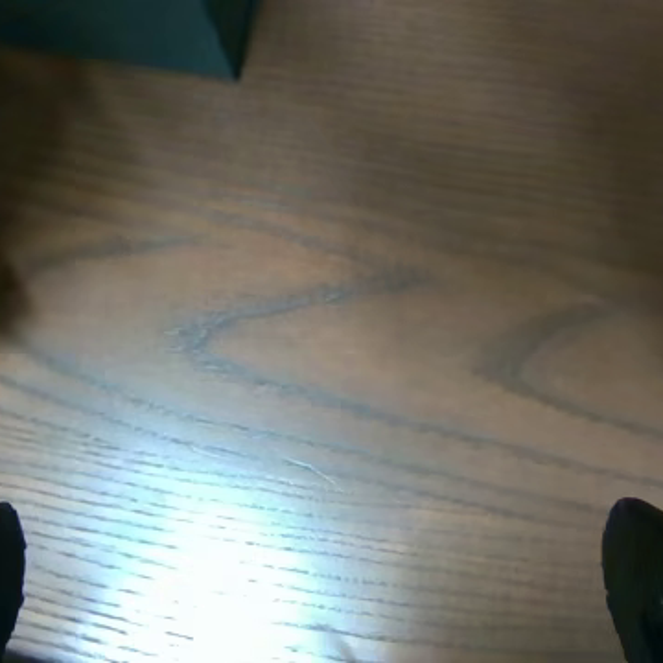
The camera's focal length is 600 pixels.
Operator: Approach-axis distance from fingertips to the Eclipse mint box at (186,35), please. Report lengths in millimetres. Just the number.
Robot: 198
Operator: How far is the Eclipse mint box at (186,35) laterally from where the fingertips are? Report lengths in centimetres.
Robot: 5 left
